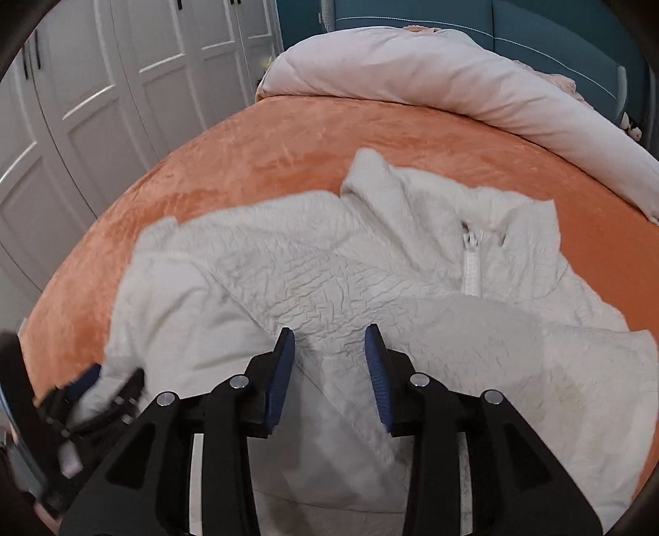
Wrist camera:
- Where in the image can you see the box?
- No box in this image
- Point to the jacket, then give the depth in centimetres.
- 288,280, 15.8 centimetres
